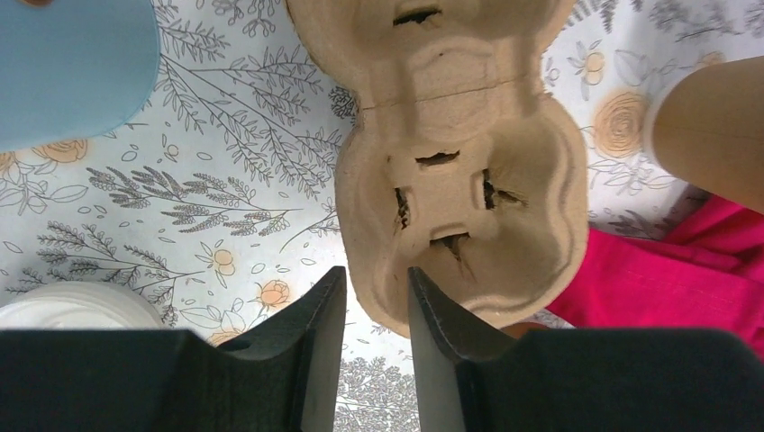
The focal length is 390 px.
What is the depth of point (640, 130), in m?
0.24
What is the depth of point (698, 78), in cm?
20.5
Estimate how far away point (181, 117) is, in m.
0.21
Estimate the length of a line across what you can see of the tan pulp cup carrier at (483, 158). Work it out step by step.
Actual size: about 10.1 cm
Opposite edges: (337, 169), (585, 151)
Apparent size = sqrt((585 - 337)^2 + (169 - 151)^2) = 249 px
